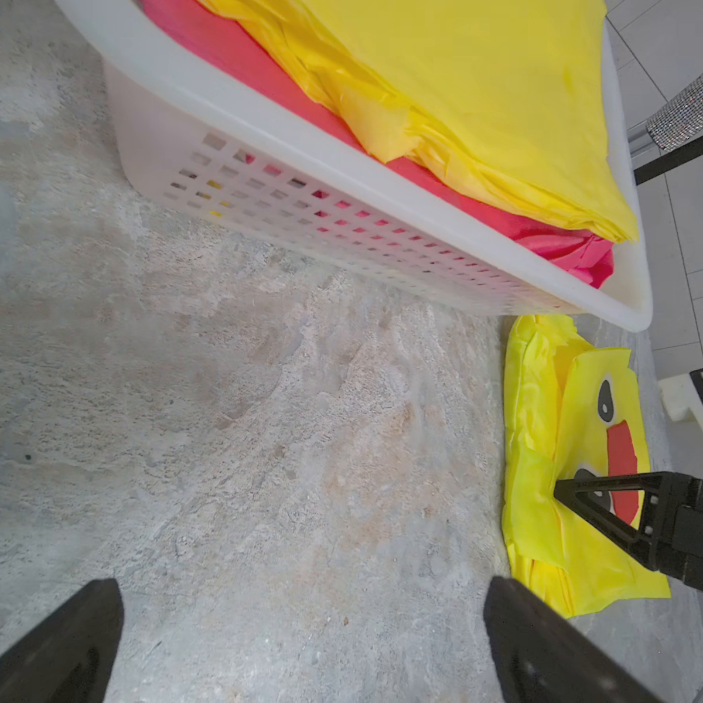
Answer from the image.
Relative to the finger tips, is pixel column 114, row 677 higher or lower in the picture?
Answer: lower
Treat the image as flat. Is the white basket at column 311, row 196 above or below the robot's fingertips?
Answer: above
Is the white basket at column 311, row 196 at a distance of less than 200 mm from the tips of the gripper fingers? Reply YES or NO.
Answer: YES
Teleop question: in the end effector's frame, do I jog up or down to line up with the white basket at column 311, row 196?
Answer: up
